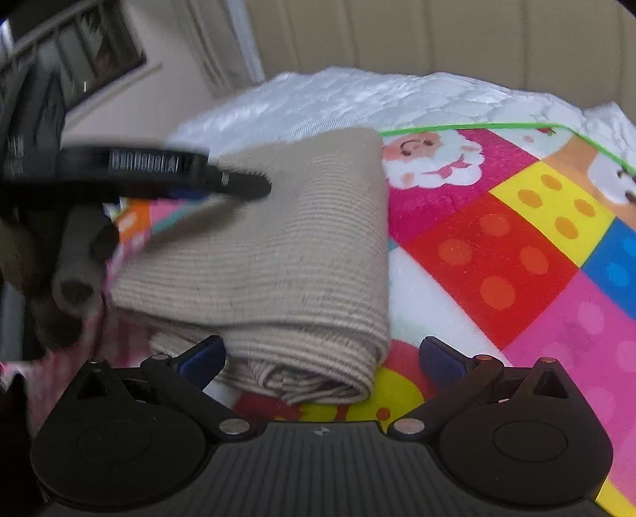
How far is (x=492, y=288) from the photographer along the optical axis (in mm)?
154

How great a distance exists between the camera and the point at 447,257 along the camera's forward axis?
0.176 m

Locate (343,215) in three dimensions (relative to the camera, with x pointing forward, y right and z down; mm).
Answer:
(149, 10, -28)

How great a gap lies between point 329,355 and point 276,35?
2.702 ft

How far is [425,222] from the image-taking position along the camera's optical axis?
0.654 feet

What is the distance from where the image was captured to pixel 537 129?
24.6 centimetres

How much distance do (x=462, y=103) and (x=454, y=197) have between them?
0.790 ft

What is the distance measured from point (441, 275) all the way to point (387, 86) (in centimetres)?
41.4

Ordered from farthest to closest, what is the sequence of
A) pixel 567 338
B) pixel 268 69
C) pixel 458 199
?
pixel 268 69
pixel 458 199
pixel 567 338

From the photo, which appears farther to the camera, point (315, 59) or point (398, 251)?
point (315, 59)

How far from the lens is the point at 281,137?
36.7 cm

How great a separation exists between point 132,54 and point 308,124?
1372 millimetres

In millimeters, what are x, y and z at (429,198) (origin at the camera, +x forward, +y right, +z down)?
(215, 82, -56)

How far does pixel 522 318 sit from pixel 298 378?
12.4 centimetres

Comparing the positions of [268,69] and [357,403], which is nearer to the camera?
[357,403]

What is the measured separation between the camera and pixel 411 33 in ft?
1.344

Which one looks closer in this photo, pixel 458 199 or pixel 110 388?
pixel 110 388

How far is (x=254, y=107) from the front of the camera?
499 millimetres

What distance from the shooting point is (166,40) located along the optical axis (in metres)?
0.979

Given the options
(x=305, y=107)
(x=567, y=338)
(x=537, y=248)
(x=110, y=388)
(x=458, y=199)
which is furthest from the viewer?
(x=305, y=107)

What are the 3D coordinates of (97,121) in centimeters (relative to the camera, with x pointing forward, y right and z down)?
(96.0, -106.2, -69.9)

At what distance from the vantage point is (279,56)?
0.643 metres

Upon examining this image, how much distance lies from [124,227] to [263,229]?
10.10 inches
